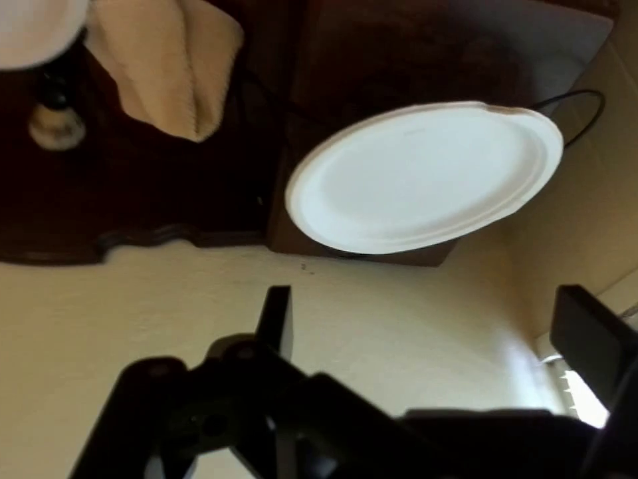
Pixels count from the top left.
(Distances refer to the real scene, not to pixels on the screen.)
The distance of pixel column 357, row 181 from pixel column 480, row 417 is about 38.0 cm.
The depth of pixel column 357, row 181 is 46.4 cm.
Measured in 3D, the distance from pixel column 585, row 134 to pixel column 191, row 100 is 46.4 cm.
